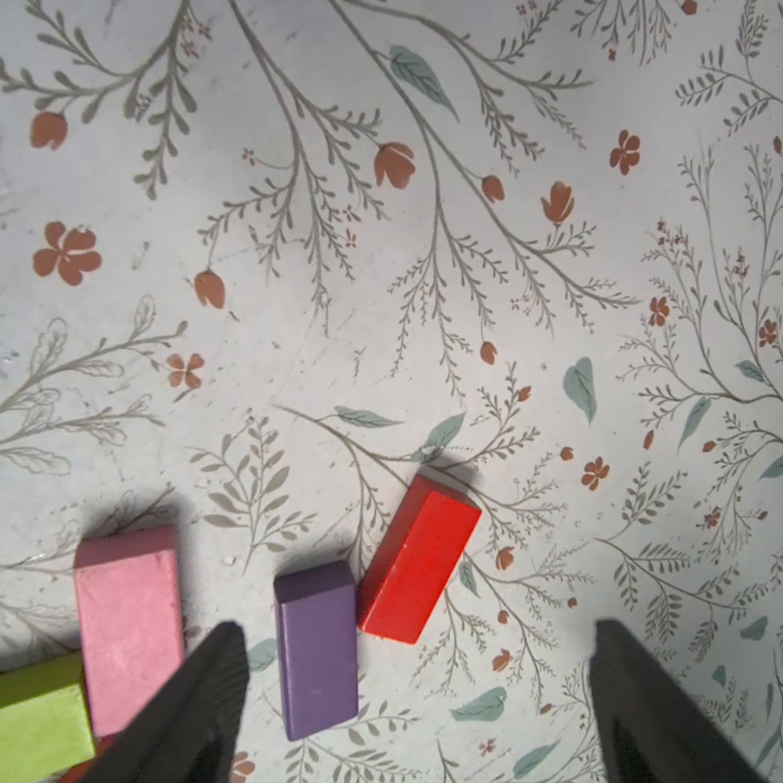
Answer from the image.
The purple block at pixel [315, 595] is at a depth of 192 mm.
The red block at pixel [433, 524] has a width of 32 mm.
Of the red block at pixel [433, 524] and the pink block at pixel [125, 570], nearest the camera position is the pink block.
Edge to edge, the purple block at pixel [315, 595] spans 29 mm.
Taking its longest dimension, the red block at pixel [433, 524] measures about 62 mm.
